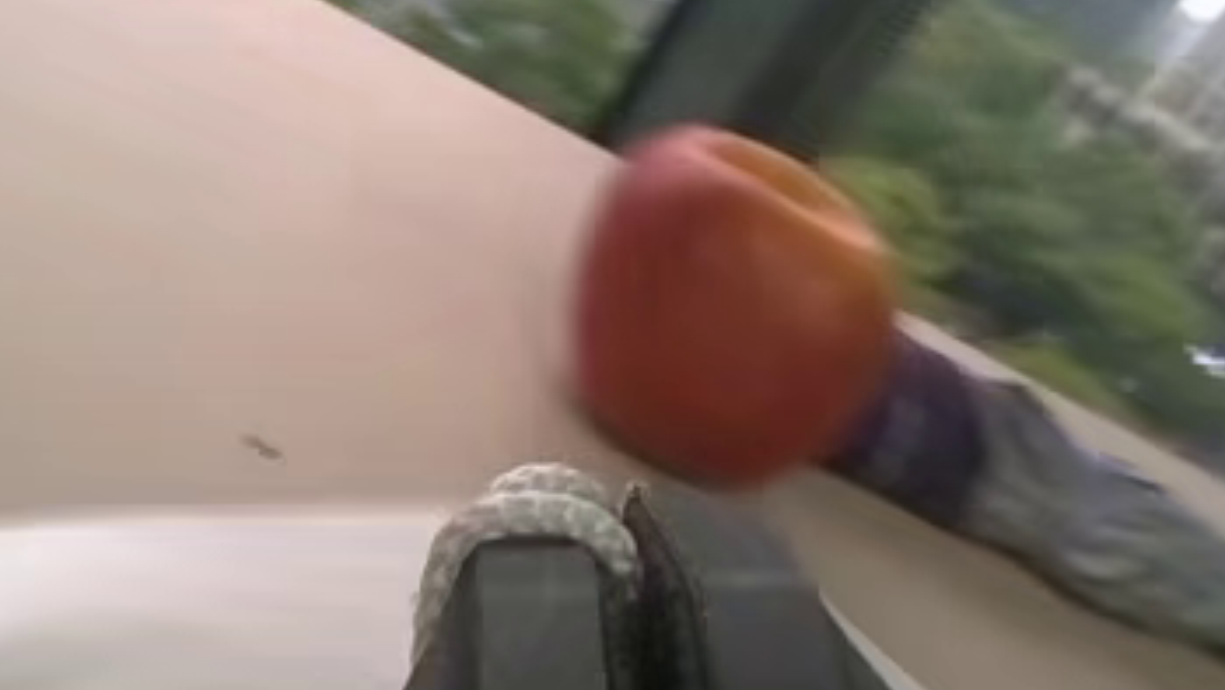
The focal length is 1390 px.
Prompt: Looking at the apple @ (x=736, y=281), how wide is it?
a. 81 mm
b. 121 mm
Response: a

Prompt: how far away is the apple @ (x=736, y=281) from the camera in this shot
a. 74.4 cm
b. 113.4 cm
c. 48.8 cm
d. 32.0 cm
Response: d

